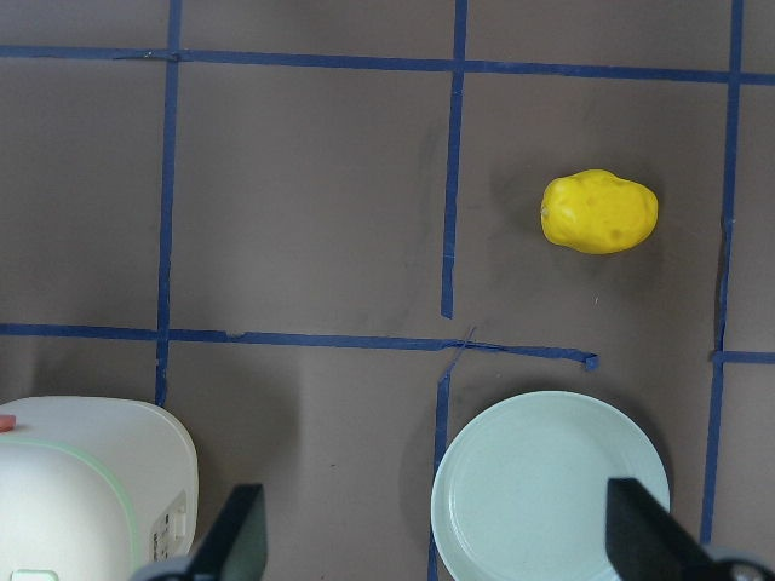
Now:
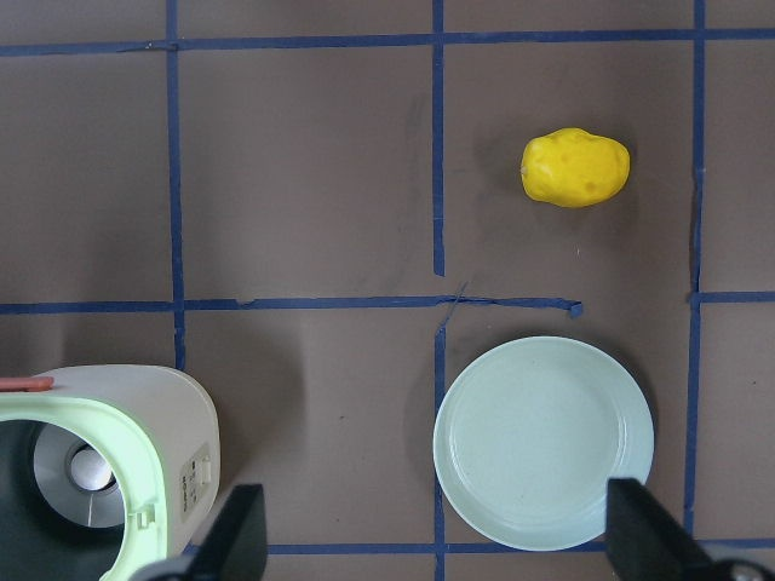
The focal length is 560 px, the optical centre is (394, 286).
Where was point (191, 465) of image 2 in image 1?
[165, 519]
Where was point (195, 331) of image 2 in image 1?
[179, 363]
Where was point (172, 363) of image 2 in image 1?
[151, 398]
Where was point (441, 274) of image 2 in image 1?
[449, 316]
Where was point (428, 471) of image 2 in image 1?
[423, 529]
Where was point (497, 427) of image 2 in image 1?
[500, 486]
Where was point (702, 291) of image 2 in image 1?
[726, 349]
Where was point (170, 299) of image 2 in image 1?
[153, 327]
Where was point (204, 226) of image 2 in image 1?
[195, 251]
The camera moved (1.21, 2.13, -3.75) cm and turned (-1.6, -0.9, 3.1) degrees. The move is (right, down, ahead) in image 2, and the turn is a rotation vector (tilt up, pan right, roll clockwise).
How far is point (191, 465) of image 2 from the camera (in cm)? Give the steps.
Same point in image 1: (165, 519)
Lens distortion: small
With the camera's turn undone = (165, 519) rotated by (1.6, 0.9, -3.1) degrees = (190, 511)
Parallax in y = 511 - 465 = 46 px
Pixels from centre = 511 - 286 = 225 px
Depth = (focal length · move down - pixels from centre · move ahead) / parallax = (560 · 2.13 - 225 · (-3.75)) / 46 = (1192.8 - (-843.75)) / 46 = 2036.55 / 46 = 44.3 cm
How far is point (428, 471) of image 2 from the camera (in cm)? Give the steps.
Same point in image 1: (423, 529)
Lens distortion: small
With the camera's turn undone = (423, 529) rotated by (1.6, 0.9, -3.1) degrees = (444, 509)
Parallax in y = 509 - 471 = 38 px
Pixels from centre = 509 - 286 = 223 px
Depth = (focal length · move down - pixels from centre · move ahead) / parallax = (560 · 2.13 - 223 · (-3.75)) / 38 = (1192.8 - (-836.25)) / 38 = 2029.05 / 38 = 53.4 cm
